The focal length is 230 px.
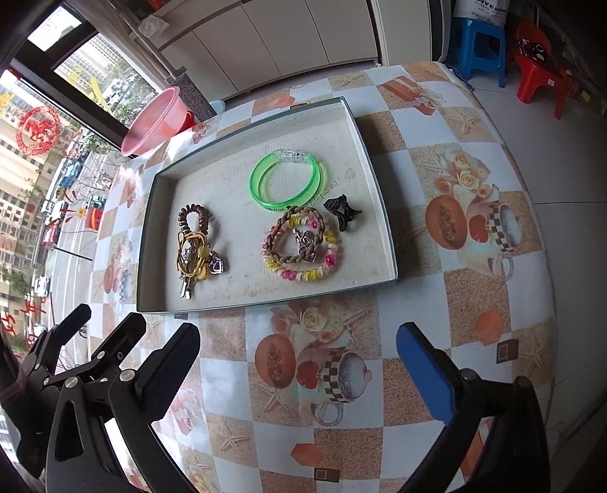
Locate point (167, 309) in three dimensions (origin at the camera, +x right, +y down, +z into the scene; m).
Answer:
(-0.167, 0.065, 0.262)

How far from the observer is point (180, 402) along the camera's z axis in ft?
0.740

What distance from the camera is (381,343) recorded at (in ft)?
0.587

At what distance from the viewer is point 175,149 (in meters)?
0.361

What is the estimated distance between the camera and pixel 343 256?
0.675 feet

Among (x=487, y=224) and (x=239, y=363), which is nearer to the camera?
(x=487, y=224)

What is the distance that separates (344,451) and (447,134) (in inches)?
13.57

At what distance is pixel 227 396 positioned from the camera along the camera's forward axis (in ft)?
0.688

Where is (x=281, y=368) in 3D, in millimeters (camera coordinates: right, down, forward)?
(-15, 102, 201)

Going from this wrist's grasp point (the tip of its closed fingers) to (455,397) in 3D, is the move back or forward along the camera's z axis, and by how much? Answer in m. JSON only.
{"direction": "back", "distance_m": 0.075}

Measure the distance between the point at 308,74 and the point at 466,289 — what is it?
1.467 m

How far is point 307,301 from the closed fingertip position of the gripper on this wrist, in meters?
0.082

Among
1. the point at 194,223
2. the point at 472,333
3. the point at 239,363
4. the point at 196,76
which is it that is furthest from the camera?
the point at 196,76

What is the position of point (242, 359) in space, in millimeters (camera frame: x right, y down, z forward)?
(-56, 101, 215)

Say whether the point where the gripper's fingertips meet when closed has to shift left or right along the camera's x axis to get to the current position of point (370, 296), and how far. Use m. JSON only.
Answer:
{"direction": "right", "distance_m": 0.061}

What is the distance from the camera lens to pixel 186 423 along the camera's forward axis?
21.6 centimetres

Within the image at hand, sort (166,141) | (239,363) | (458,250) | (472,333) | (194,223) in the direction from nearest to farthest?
(472,333) → (458,250) → (239,363) → (194,223) → (166,141)

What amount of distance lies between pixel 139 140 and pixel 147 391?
1270 mm

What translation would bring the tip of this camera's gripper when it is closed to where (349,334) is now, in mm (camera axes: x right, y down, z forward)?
(44, 28, 61)

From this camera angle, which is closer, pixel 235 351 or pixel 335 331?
pixel 335 331

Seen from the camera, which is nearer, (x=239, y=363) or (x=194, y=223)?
(x=239, y=363)

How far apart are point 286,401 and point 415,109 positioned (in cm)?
35.4

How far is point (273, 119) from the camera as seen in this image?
0.244 metres

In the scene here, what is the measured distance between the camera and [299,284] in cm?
21.3

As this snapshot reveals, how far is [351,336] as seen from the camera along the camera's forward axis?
189 mm

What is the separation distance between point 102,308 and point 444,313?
511 millimetres

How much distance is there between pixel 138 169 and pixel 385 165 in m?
0.472
